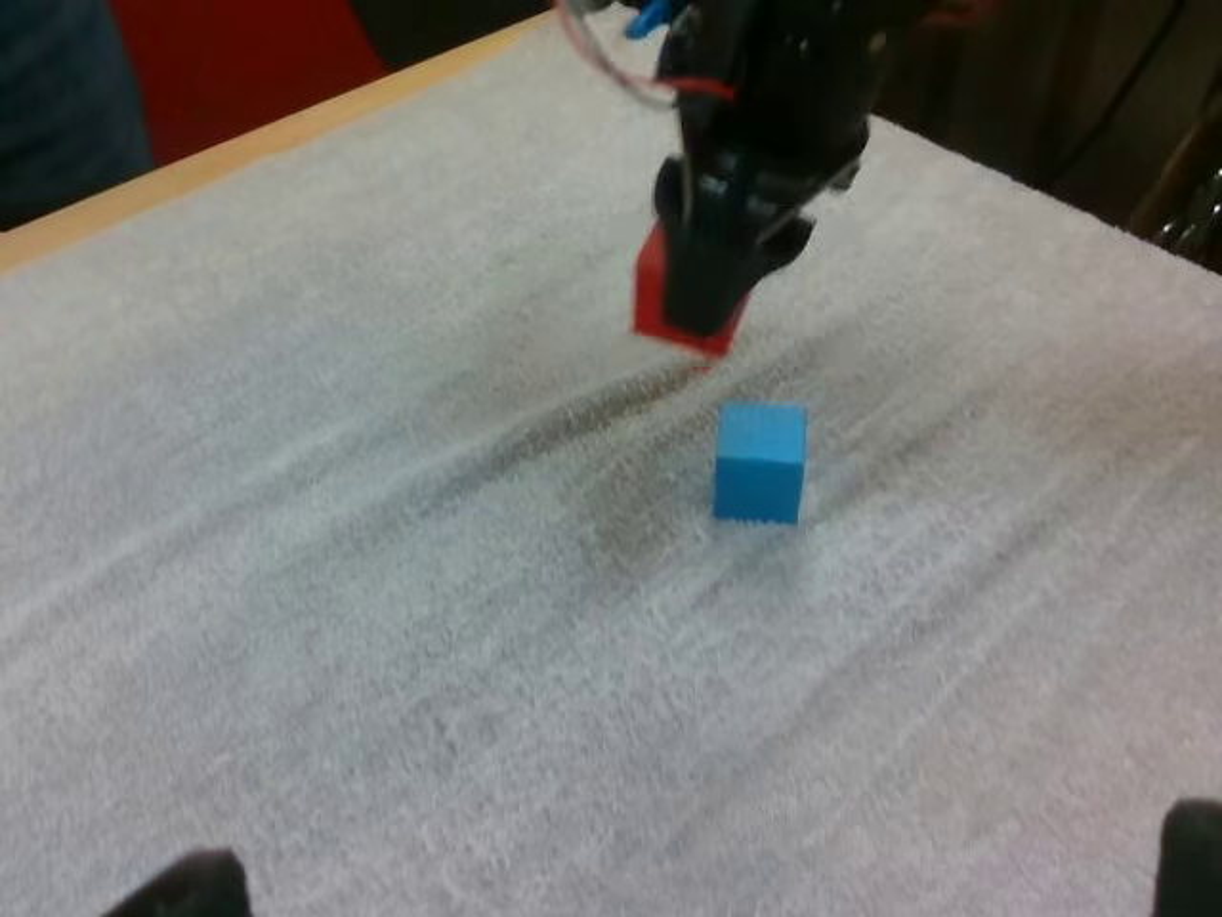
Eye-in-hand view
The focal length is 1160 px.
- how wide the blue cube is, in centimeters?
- Roughly 3.8cm.
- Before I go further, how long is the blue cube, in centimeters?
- Roughly 5.5cm.
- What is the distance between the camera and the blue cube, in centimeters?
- Roughly 51.7cm.
